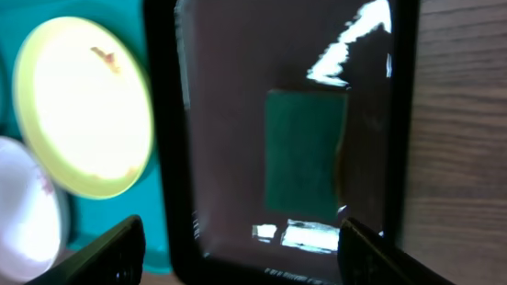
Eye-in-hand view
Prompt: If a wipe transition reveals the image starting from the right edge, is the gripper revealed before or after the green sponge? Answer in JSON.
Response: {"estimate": "after"}

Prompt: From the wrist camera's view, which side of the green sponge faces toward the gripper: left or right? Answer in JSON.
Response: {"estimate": "left"}

